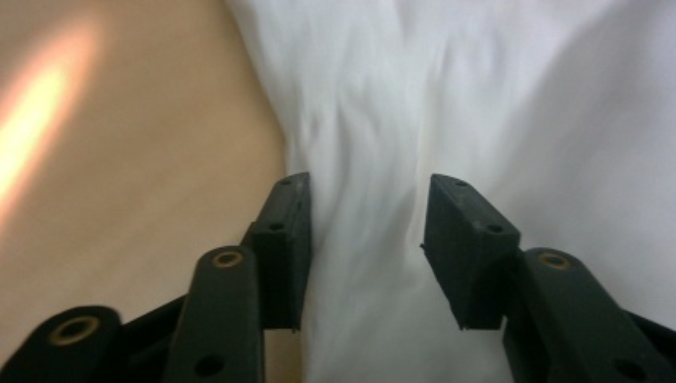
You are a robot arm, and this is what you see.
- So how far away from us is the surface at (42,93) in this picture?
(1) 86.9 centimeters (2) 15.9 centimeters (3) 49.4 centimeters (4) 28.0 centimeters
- (2) 15.9 centimeters
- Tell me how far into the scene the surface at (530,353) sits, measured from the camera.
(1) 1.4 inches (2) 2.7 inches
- (2) 2.7 inches
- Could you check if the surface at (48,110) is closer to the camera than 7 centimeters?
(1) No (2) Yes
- (1) No
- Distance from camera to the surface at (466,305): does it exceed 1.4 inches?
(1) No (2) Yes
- (2) Yes
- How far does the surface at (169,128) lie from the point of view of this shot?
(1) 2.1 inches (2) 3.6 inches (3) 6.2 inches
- (3) 6.2 inches
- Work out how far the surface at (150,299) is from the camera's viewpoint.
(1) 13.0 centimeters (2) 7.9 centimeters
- (1) 13.0 centimeters
